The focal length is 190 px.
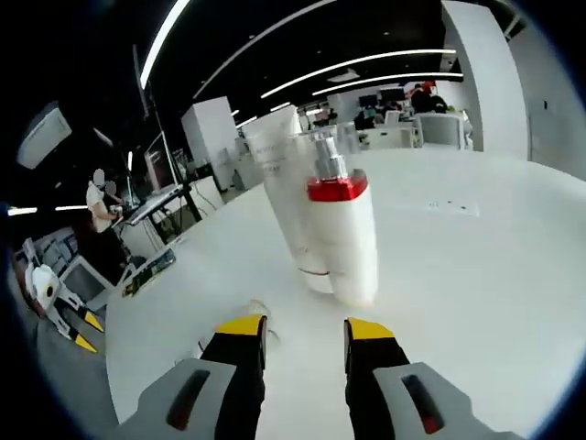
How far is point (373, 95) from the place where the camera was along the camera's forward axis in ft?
12.59

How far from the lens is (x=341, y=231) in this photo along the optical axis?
13.1 centimetres

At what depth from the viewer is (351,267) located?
0.14m

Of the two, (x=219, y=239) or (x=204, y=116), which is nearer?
(x=219, y=239)

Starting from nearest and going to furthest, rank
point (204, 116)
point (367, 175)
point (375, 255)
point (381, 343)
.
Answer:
point (381, 343) → point (375, 255) → point (367, 175) → point (204, 116)

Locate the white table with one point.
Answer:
[476,275]

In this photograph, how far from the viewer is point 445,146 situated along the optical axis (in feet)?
4.12

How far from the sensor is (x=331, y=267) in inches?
6.30

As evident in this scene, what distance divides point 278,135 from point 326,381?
7.75 inches

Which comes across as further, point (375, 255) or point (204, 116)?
point (204, 116)

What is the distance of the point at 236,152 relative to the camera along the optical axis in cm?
366.7

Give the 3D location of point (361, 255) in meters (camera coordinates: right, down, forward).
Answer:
(0.041, 0.019, 0.136)

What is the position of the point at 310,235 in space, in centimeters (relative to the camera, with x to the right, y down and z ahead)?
(0.5, 0.5, 16.3)

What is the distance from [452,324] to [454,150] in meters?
0.81

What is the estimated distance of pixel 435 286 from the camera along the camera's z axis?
167 millimetres

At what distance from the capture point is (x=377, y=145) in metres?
1.89

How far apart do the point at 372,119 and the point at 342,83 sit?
3.28m

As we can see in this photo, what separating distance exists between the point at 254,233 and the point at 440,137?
5.736ft

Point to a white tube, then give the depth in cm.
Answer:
[279,151], 13.7 cm

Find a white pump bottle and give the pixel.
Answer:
(343, 240)
